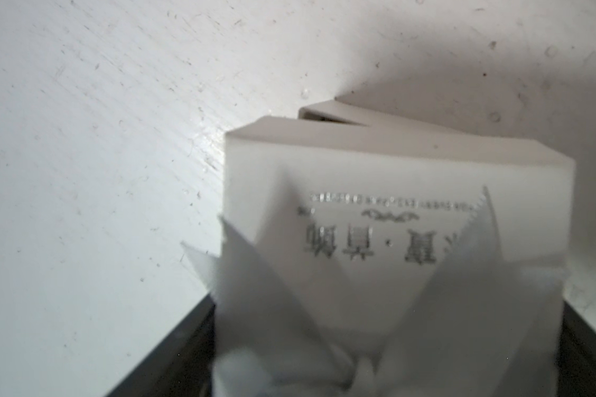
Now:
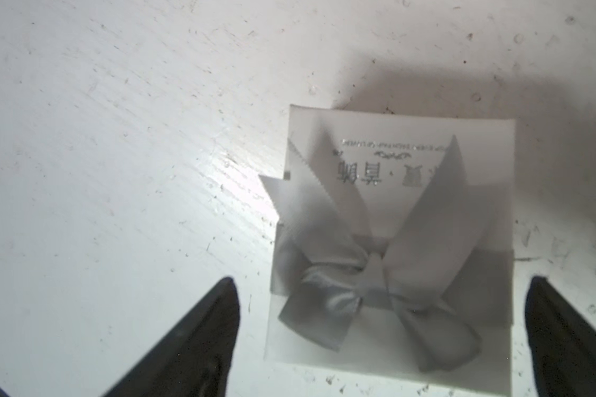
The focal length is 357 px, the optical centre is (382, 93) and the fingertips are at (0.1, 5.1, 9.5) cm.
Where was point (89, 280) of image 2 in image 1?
[54, 281]
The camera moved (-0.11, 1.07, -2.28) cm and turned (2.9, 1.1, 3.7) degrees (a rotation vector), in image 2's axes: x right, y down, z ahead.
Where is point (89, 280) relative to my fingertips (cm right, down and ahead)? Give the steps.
Match in image 1: (54, 281)
Lens distortion: small
Without the rotation = (54, 281) rotated by (-2.9, -1.1, -3.7) degrees = (45, 331)
Parallax in y = 331 - 280 = 51 px
Pixels from centre = 331 - 93 = 238 px
Depth = (focal length × move down - pixels from centre × move ahead) / parallax = (357 × 1.07 - 238 × (-2.28)) / 51 = (381.99 - (-542.64)) / 51 = 924.63 / 51 = 18.1 cm
Right of the camera ≈ -14.9 cm
Down from the camera ≈ 8.9 cm
From the fingertips = (right, down, depth) - fingertips = (-14.9, 8.9, 18.1) - (0.1, 5.1, 9.5) = (-15.0, 3.8, 8.6) cm
Between the fingers? no
